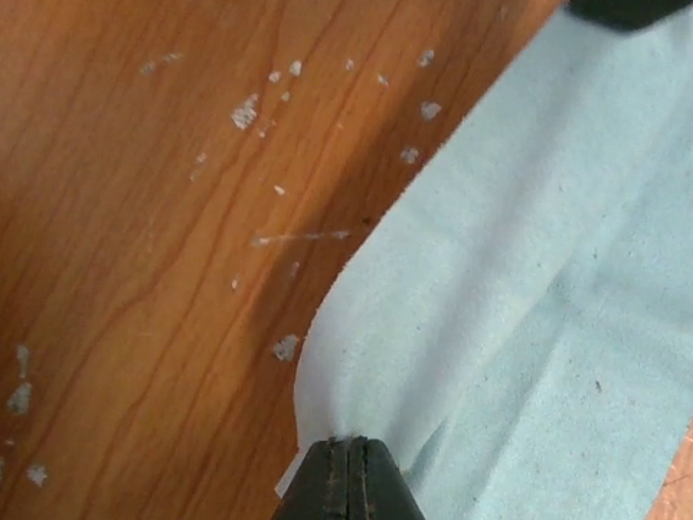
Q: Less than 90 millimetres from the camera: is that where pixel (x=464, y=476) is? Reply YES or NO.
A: NO
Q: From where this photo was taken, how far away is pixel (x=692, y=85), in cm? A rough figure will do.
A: 13 centimetres
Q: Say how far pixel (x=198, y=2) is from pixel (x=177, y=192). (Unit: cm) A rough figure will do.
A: 5 centimetres
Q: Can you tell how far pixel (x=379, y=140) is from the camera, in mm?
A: 132 millimetres
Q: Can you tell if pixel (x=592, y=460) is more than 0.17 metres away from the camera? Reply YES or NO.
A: NO
